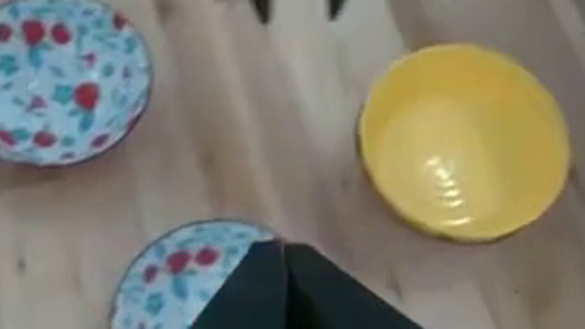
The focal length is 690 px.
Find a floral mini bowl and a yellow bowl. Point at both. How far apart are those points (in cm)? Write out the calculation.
Floral mini bowl: pixel (50, 69), depth: about 46.4 cm
Yellow bowl: pixel (462, 133), depth: about 44.7 cm
Offset in the image plane: about 27.4 cm
Depth offset = 46.4 - 44.7 = 1.7 cm
Distance = sqrt(offset in the image plane^2 + depth offset^2) = sqrt(27.4^2 + 1.7^2) = 27.5 cm
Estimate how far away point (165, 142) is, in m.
0.47
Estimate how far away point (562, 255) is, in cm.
45.8
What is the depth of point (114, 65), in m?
0.46
